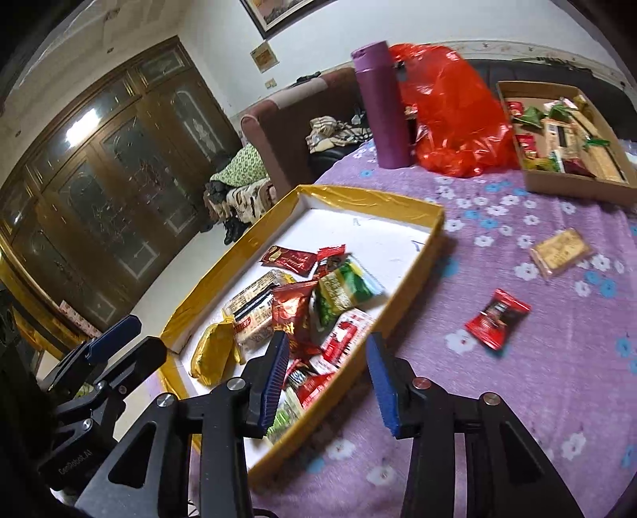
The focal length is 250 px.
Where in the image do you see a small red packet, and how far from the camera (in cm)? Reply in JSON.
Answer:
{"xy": [498, 319], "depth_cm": 15.4}

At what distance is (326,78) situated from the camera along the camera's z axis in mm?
1220

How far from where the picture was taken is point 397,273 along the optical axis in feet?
0.78

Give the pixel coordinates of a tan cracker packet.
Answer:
[559, 251]

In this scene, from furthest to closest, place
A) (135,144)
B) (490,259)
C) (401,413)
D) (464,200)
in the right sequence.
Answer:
1. (135,144)
2. (464,200)
3. (490,259)
4. (401,413)

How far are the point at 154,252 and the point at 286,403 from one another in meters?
3.08

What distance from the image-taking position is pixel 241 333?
0.787 feet

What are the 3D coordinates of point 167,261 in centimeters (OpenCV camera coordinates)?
(-196.4, -15.2, 261.5)

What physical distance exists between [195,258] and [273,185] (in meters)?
1.38

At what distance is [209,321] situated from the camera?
0.969ft

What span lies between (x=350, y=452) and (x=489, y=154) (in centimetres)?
39.3

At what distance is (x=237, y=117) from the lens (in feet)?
8.41

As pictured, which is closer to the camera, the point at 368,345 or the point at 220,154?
the point at 368,345

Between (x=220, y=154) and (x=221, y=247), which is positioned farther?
(x=220, y=154)

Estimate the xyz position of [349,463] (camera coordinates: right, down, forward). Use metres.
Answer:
(0.019, 0.140, 0.141)

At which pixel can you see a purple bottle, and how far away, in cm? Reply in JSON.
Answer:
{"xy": [382, 104], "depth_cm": 30.3}

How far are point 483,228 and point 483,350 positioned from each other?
143mm

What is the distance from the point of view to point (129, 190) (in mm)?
1995

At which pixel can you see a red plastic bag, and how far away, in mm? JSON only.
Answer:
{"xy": [450, 116], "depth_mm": 264}

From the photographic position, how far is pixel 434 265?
22.9 centimetres

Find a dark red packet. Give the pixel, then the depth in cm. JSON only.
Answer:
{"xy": [291, 315], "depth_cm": 20.6}

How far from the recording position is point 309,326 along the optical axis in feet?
0.69
